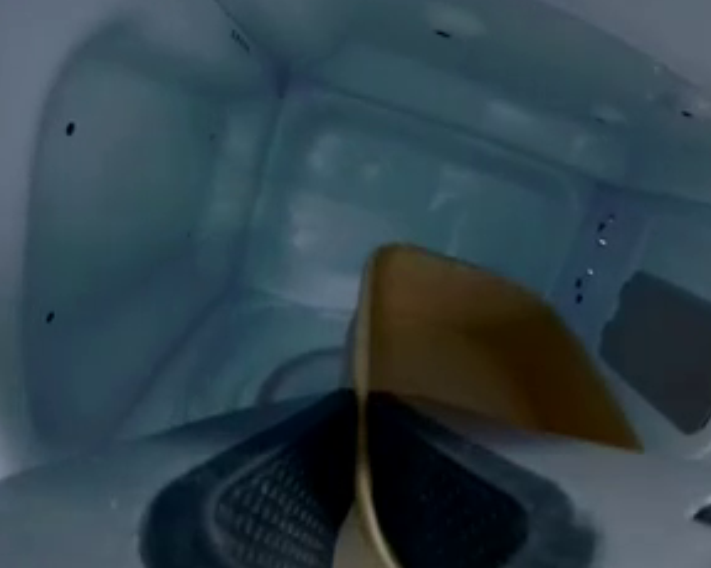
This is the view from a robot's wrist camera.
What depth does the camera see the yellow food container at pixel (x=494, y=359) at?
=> Estimated at 8.1 in.
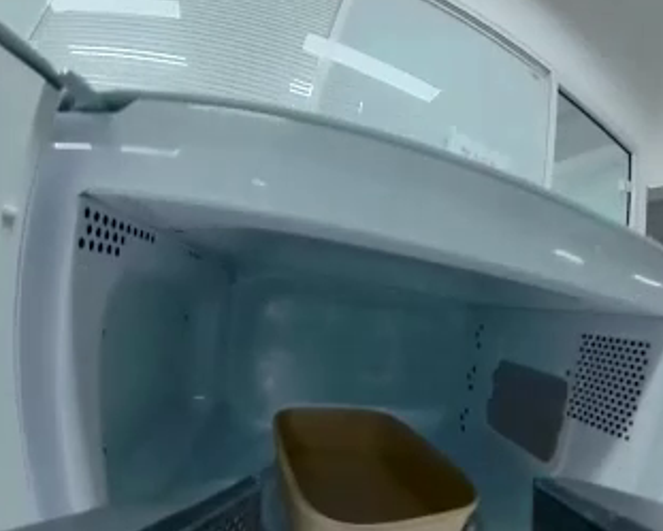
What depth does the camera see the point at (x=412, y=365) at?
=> Estimated at 14.7 in.
